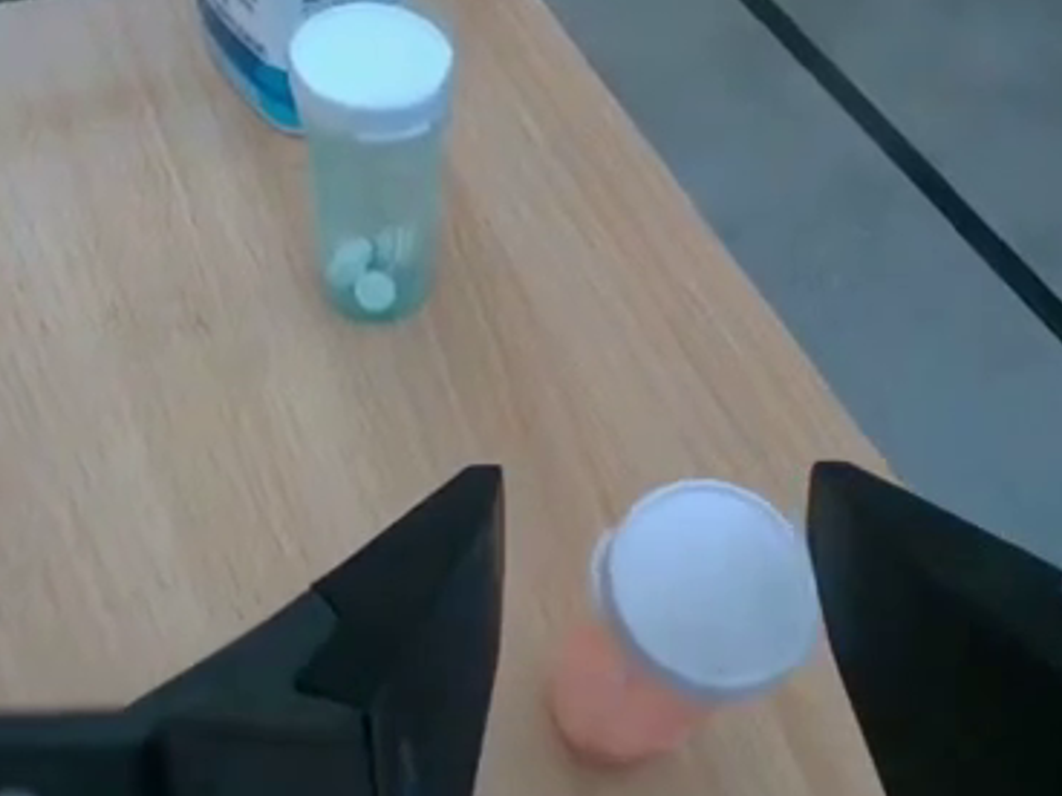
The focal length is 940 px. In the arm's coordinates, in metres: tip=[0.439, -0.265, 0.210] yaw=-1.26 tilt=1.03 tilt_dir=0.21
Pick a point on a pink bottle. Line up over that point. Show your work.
Pink bottle: at (668, 621)
Spot straight below the gripper: (658, 533)
Offset right in the image ~ 0.001 m
Offset up in the image ~ -0.011 m
Image right, in the arm's axes = (cos(yaw), sin(yaw)) = (cos(-1.26), sin(-1.26)) = (0.306, -0.952)
Image up, in the arm's axes = (-sin(yaw), cos(yaw)) = (0.952, 0.306)
Move = offset right * image right + offset up * image up = 0.001 * (0.306, -0.952) + (-0.011) * (0.952, 0.306) = (-0.010, -0.004) m
Target = tip + move = (0.439, -0.265) + (-0.010, -0.004) = (0.429, -0.269) m
Distance to move = sqrt((-0.010)**2 + (-0.004)**2) = 0.011 m
Lined up already (within 0.02 m)? 0.011 < 0.02, so yes
